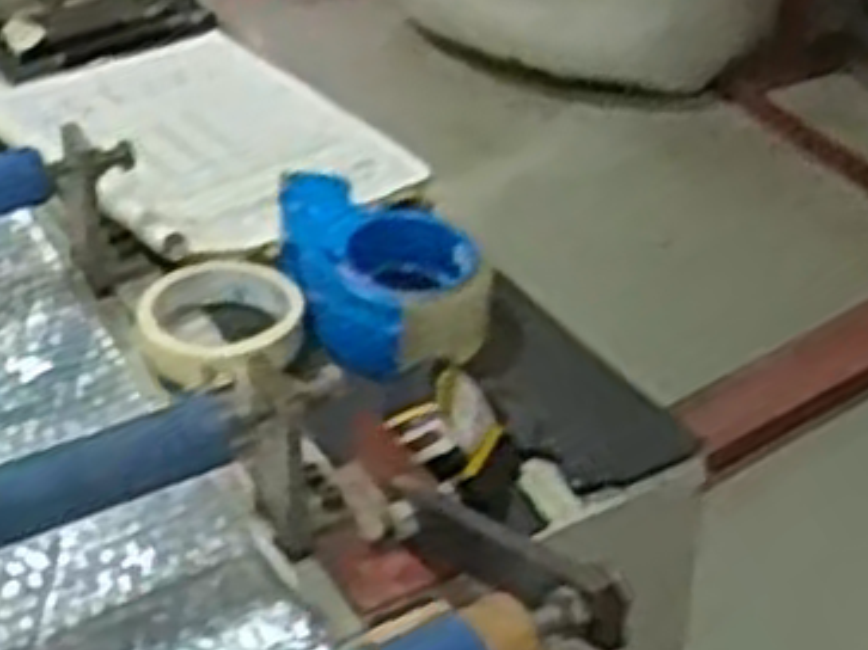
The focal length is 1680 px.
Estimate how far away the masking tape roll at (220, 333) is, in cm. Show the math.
Opposite edges: (133, 324), (303, 324)
Real size ≈ 10.1 cm
Size in pixels = 303 − 133 = 170 px
Depth = focal length × real size / size in pixels = 1680 × 10.1 / 170 = 99.8 cm
